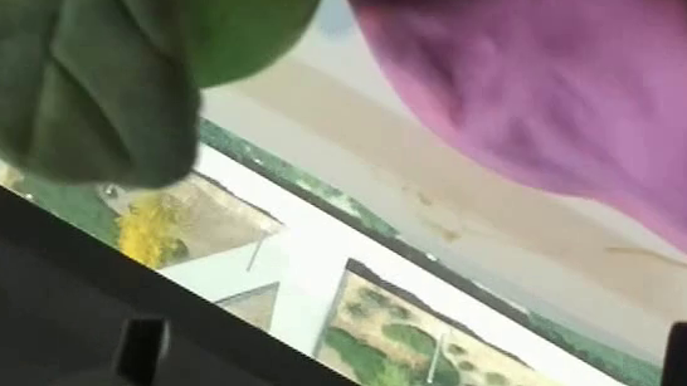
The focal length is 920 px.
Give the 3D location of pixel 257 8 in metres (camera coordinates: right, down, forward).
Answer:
(-0.019, -0.041, 0.205)

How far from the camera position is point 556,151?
0.216 metres

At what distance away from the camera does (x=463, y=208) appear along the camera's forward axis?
1.001ft

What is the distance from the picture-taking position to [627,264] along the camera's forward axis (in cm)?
29.8

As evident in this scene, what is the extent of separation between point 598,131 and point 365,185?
0.120 metres

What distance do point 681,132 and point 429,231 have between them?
0.129m

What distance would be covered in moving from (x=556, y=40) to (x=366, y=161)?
116 millimetres

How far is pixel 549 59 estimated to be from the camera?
204 mm

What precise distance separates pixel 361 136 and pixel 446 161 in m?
0.028

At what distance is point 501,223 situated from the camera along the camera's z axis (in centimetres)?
30.3

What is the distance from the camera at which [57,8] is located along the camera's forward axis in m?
0.178

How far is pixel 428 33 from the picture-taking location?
216 mm

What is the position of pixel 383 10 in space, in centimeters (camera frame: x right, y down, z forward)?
(0.9, -4.3, 22.1)

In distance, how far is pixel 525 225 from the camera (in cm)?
30.0

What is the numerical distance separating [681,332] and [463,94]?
0.258 feet

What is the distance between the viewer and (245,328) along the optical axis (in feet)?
3.649

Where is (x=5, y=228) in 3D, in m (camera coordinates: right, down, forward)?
(-0.392, 0.041, 1.036)
